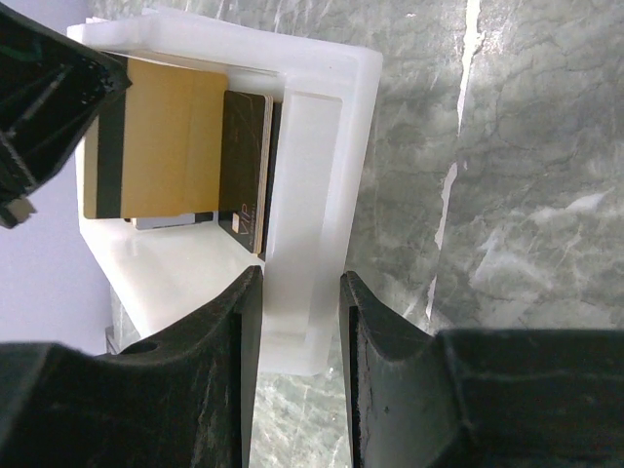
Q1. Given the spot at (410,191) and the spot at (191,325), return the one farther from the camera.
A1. The spot at (410,191)

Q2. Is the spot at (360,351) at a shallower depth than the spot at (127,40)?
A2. Yep

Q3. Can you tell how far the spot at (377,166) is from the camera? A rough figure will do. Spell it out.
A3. Six inches

